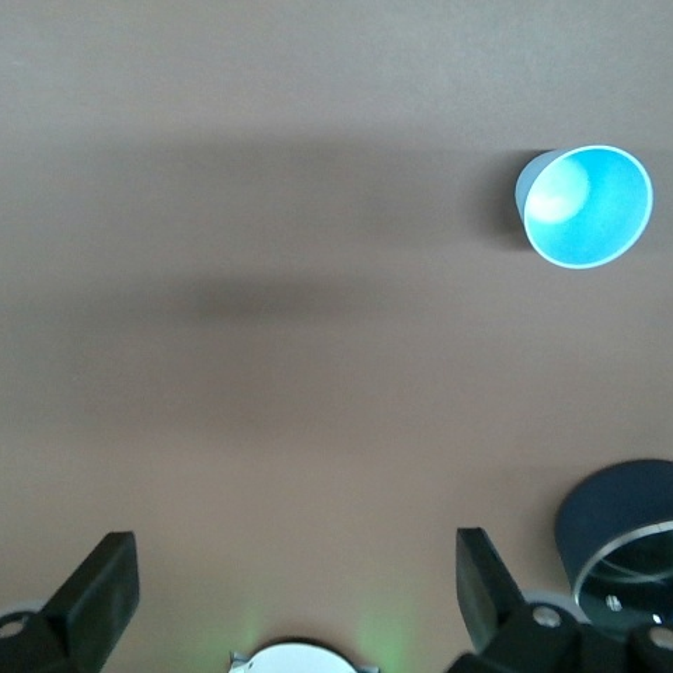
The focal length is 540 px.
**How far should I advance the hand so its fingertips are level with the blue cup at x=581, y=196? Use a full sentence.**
Along where the gripper points, the separation between its tips and the blue cup at x=581, y=196 is 259 mm.

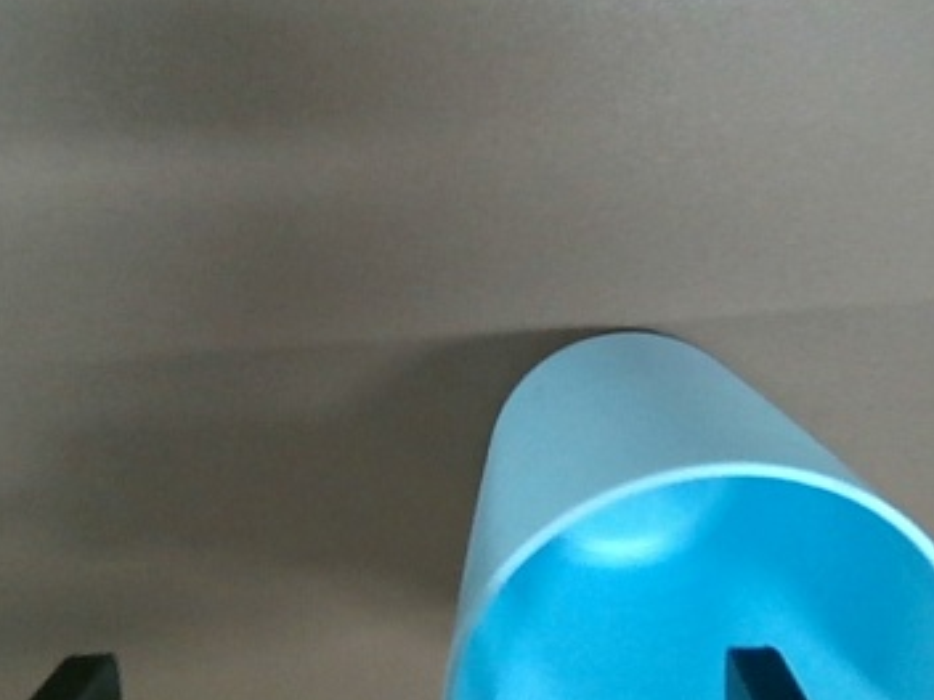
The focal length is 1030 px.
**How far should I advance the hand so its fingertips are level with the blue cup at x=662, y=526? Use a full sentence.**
Along where the gripper points, the separation between its tips and the blue cup at x=662, y=526 is 65 mm.

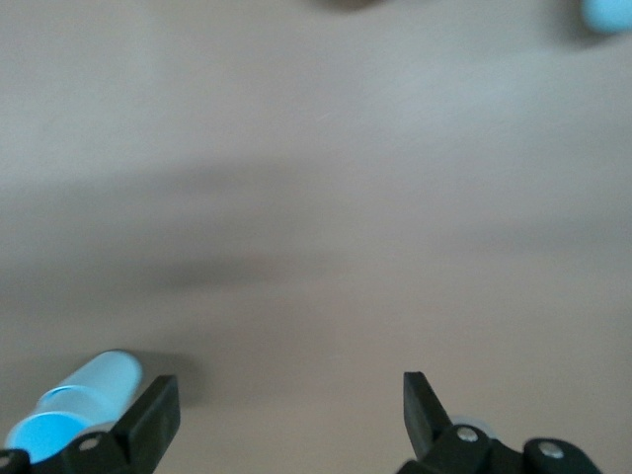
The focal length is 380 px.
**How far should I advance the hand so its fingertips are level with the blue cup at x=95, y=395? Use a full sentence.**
Along where the gripper points, the separation between its tips and the blue cup at x=95, y=395 is 205 mm.

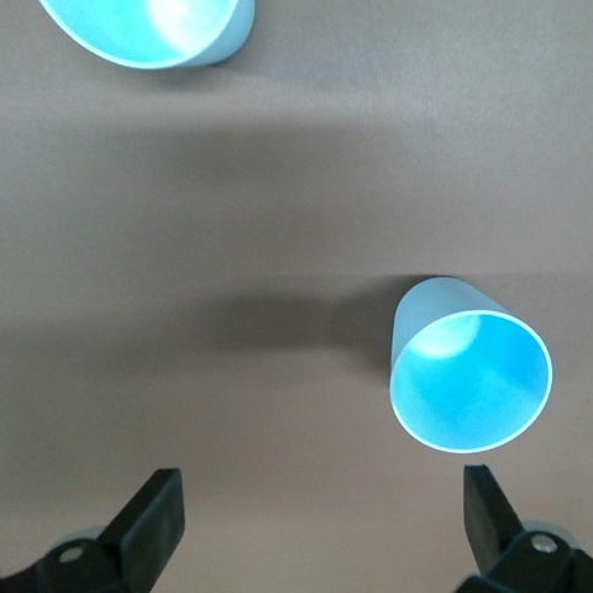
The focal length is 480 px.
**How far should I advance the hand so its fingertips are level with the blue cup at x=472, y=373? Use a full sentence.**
Along where the gripper points, the separation between its tips and the blue cup at x=472, y=373 is 121 mm.

